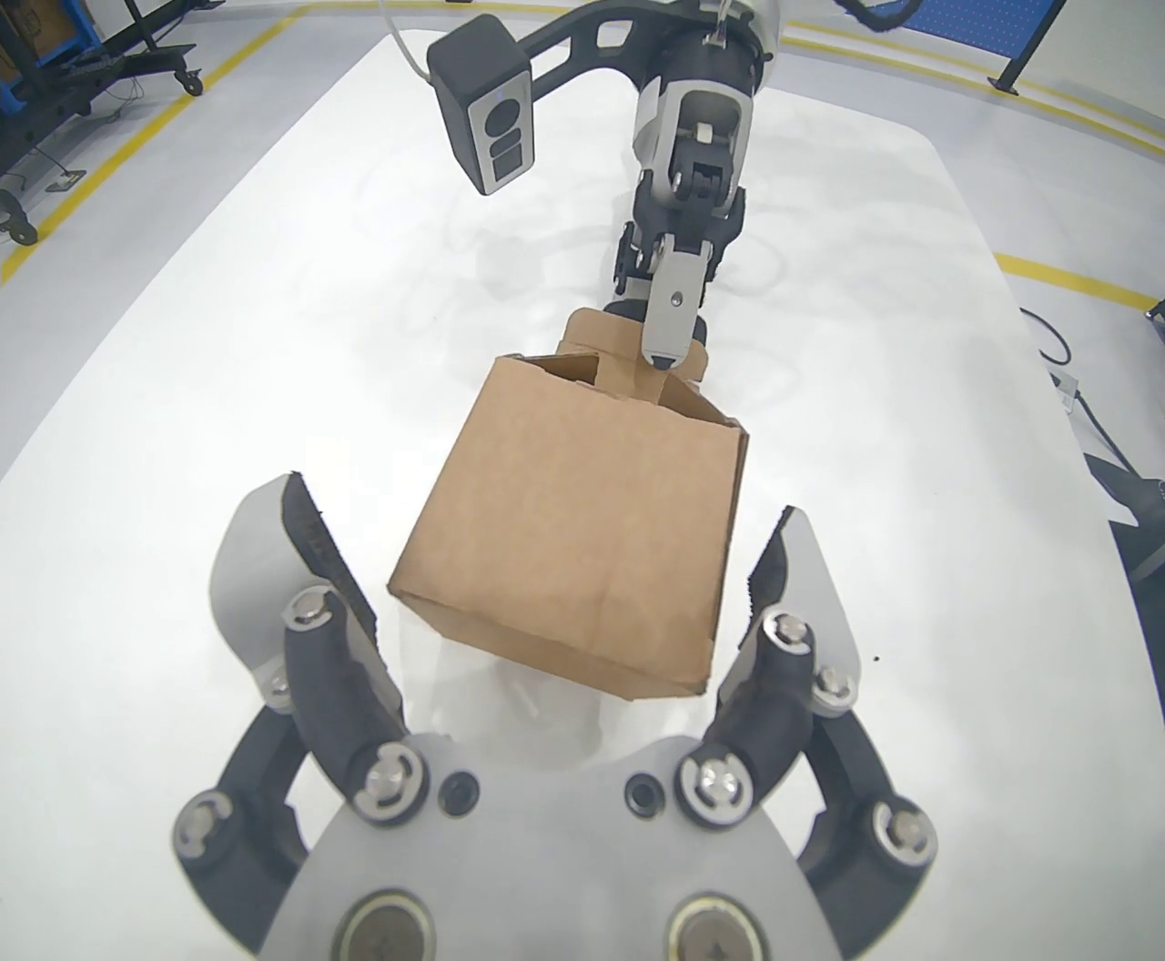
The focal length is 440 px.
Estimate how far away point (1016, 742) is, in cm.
17.0
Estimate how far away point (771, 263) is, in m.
0.303
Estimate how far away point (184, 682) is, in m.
0.161
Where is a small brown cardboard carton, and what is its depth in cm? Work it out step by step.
Location: (568, 545)
Endpoints: (452, 449), (728, 544)
Span in pixels = sqrt((728 - 452)**2 + (544 - 449)**2) = 292 px
Real span ~ 8.1 cm
Depth = focal length * real span / span in pixels = 440 * 8.1 / 292 = 12.2 cm
